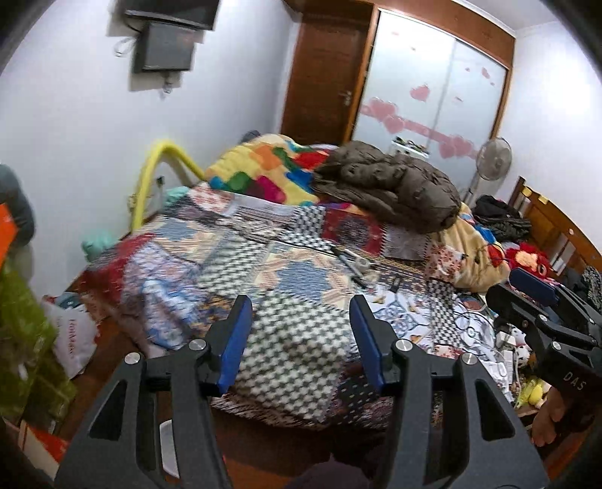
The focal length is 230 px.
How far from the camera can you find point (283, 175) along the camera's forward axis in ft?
2.90

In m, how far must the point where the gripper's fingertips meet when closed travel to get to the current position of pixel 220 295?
0.38

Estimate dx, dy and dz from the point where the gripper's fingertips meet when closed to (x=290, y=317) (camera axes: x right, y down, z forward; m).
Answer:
(-0.022, 0.113, 0.311)

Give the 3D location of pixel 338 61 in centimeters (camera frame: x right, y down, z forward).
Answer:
(44.2, -219.5, 213.5)

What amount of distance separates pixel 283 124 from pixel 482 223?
8.572 ft

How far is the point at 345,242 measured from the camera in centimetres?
74.0

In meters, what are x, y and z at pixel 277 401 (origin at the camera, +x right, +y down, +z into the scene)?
(-0.046, 0.313, 0.374)

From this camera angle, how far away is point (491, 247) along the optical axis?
2.404 feet

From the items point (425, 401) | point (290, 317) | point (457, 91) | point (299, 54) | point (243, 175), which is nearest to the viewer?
point (425, 401)

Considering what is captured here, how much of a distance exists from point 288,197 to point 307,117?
91.86 inches

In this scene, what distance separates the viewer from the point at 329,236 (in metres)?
0.75

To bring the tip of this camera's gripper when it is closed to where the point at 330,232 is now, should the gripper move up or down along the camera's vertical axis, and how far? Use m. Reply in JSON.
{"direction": "up", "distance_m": 0.068}

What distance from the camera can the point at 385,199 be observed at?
0.70m

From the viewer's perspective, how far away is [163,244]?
0.48m

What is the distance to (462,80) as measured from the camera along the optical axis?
143.3cm

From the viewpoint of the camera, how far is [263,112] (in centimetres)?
237.6

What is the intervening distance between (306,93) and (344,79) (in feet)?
1.71

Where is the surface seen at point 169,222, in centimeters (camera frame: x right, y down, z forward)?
(-37.3, -5.6, 57.8)

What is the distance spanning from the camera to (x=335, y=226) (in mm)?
740

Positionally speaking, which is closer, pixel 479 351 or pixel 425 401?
pixel 425 401

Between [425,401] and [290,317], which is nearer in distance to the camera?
[425,401]

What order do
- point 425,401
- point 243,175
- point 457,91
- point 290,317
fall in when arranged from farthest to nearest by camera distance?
point 457,91
point 243,175
point 290,317
point 425,401

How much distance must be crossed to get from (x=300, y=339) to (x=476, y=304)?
0.72 m

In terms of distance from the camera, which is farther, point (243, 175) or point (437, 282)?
point (243, 175)

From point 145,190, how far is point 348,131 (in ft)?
6.23

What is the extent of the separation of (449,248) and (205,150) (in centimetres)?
174.5

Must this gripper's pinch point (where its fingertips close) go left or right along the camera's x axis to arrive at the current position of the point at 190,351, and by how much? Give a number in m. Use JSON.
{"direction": "left", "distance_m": 0.040}
